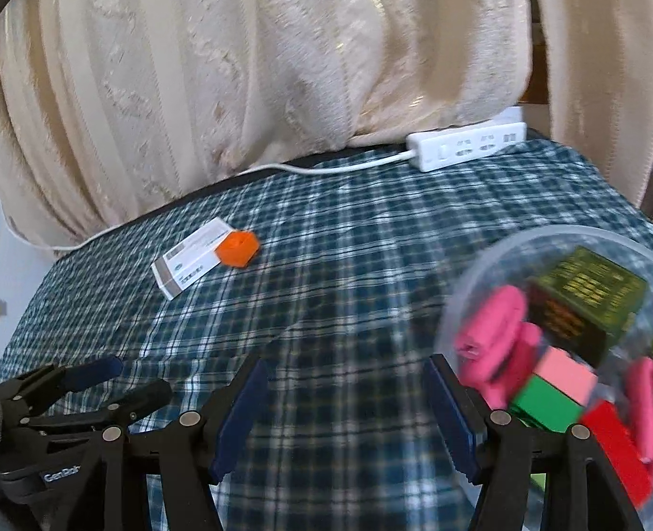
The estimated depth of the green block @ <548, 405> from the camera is 0.092 metres.
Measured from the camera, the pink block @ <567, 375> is 0.098 metres away.
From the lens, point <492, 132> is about 0.319 metres away.
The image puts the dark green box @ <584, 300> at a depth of 0.115 metres.
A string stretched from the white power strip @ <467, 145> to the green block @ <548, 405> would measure 0.328 metres.
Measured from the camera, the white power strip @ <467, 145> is 0.324 metres away.
